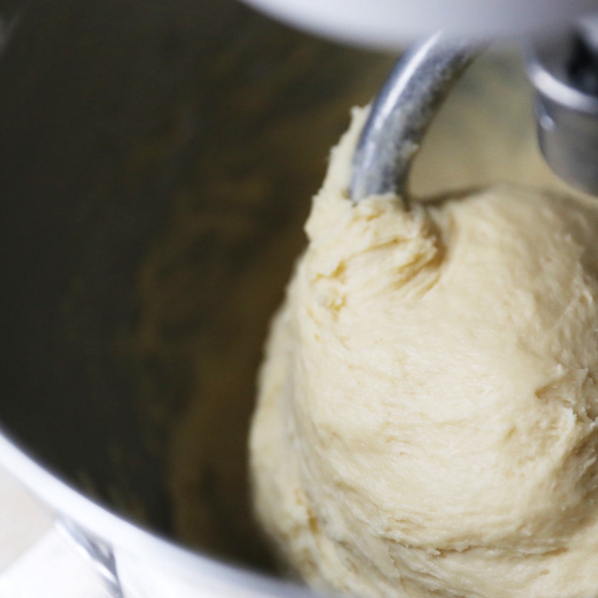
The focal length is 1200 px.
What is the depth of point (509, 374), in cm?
35.2
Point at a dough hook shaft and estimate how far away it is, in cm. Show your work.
Position in the image: (407, 113)
Edge pixels: (355, 202), (449, 38)
Size in pixels = √((449 − 355)² + (202 − 38)²) = 189 px
Actual size ≈ 5.5 cm
Distance from the camera = focal length × actual size ÷ size in pixels = 1200 × 5.5 ÷ 189 = 34.9 cm
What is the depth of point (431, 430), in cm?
36.0
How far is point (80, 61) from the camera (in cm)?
42.7
